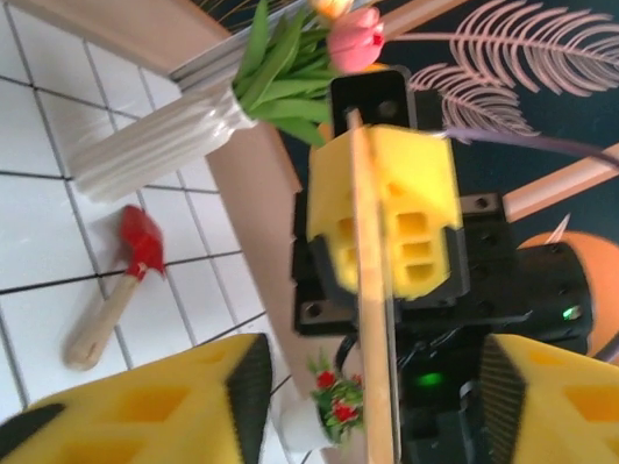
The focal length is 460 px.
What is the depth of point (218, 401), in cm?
6.6
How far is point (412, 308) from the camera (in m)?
0.183
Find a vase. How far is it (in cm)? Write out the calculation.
Pixel: (182, 131)
Opposite edges: (146, 117), (175, 170)
Size in pixels = √((175 - 146)² + (170 - 117)²) = 60 px
Actual size ≈ 5.6 cm
Distance = focal length · actual size / size in pixels = 460 · 5.6 / 60 = 42.9 cm
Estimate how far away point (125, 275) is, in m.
0.424
